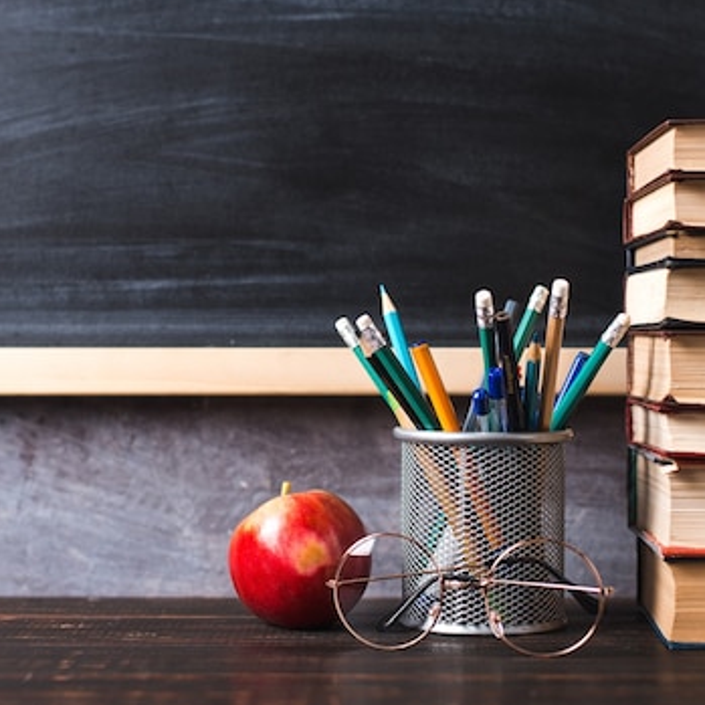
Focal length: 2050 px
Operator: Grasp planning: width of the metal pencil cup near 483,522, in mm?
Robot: Best guess: 77 millimeters.
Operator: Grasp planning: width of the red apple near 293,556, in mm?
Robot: Best guess: 68 millimeters.
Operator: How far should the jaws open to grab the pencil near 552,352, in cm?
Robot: Looks like 0.7 centimeters.
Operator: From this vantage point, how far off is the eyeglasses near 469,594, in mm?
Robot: That's 982 millimeters.
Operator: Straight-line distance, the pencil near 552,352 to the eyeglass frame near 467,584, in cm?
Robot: My estimate is 12.0 centimeters.
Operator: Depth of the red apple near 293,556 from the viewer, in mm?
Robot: 991 millimeters.
